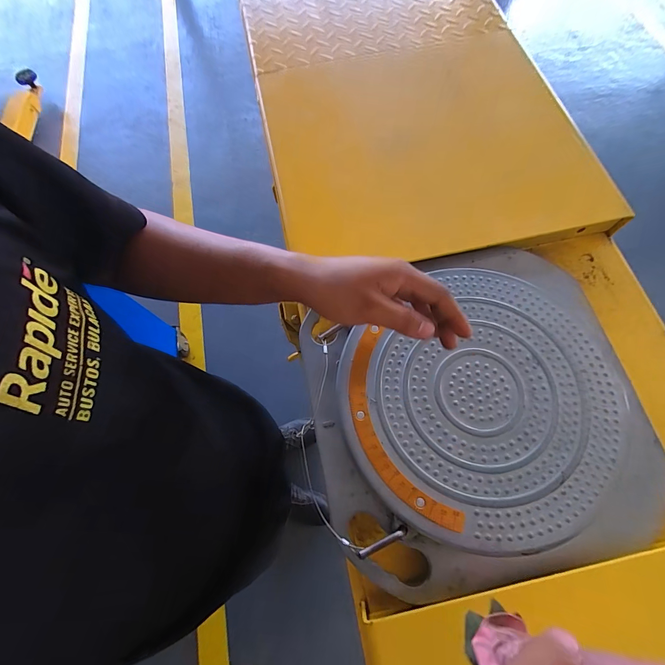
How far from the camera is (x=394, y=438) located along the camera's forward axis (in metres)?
0.38

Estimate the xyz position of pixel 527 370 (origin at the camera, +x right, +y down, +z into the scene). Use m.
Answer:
(0.237, 0.046, 0.404)

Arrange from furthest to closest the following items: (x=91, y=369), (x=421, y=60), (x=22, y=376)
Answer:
(x=421, y=60) → (x=91, y=369) → (x=22, y=376)

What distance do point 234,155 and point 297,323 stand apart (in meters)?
1.76

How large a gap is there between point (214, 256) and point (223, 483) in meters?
0.27

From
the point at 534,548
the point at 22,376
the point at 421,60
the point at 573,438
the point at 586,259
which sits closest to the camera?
the point at 22,376

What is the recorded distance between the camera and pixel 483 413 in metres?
0.39

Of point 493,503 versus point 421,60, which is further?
point 421,60

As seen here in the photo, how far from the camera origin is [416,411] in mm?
392

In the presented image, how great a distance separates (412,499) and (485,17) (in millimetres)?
840

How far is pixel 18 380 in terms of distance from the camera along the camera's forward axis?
6.79 inches

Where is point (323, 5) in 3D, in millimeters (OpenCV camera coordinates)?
(-17, -646, 661)

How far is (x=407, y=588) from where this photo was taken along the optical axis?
0.35 metres

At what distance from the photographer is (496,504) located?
0.35 meters

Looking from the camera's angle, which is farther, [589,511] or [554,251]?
[554,251]

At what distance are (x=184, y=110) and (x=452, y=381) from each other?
2.51 m

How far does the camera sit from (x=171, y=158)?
200.2 centimetres

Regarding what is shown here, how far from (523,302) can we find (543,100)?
360 mm

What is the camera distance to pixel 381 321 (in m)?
0.28

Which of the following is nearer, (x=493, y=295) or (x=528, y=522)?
(x=528, y=522)

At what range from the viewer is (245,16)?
0.68 metres

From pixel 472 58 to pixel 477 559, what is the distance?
2.548ft

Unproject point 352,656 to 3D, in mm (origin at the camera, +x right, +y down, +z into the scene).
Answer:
(70, 1111, 1135)
